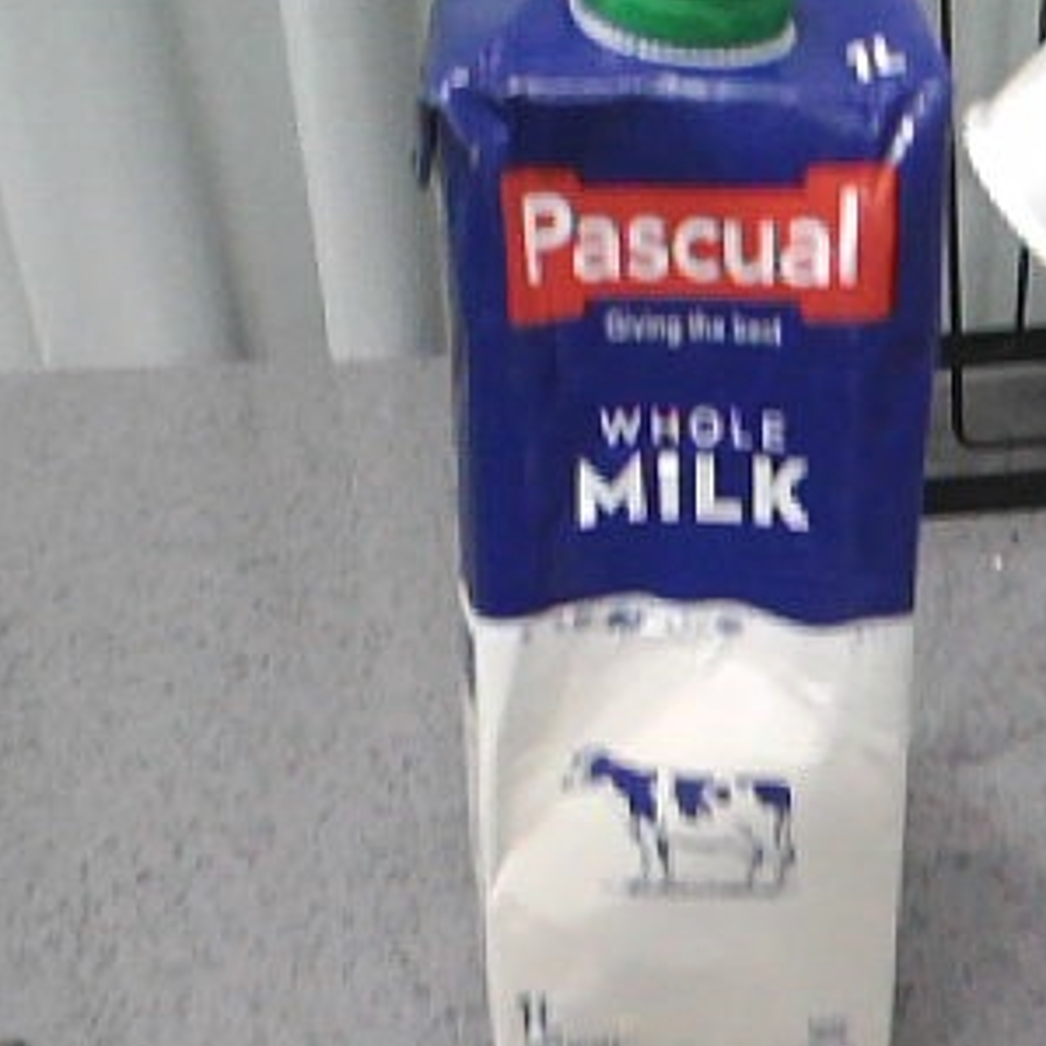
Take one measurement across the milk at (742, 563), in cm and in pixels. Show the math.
True size ~ 6.8 cm
Edges: (463, 563), (911, 563)
Apparent size = 911 - 463 = 448 px
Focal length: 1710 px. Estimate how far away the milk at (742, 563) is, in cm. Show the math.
Depth = focal length * true size / apparent size = 1710 * 6.8 / 448 = 26.0 cm
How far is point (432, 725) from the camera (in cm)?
46.3
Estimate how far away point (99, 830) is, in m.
0.430
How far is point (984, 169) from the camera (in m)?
0.496
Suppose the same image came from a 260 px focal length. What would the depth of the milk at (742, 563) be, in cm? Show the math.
Depth = focal length * true size / apparent size = 260 * 6.8 / 448 = 3.9 cm
